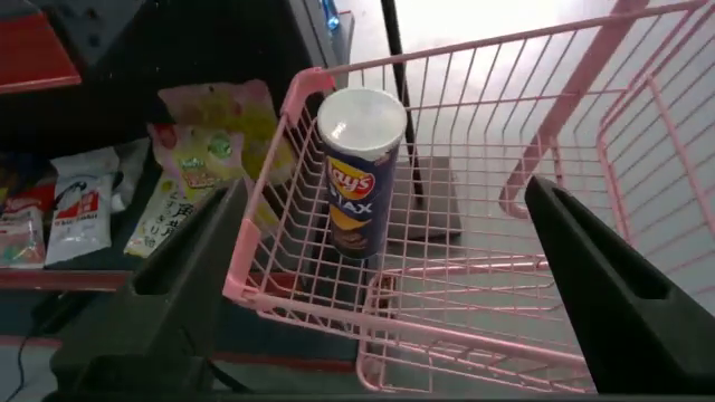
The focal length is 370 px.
Operator: How far from the surface at <511, 135> is the surface at <455, 77>?
Robot: Approx. 35.8 centimeters
Operator: How far from the surface at <377, 149> is the surface at <64, 294>?
Robot: Approx. 124.6 centimeters
Operator: How far from the surface at <341, 111> is the surface at <483, 324>?
Robot: Approx. 80.1 centimeters
Operator: Range to the surface at <455, 77>?
Robot: Approx. 144.8 centimeters
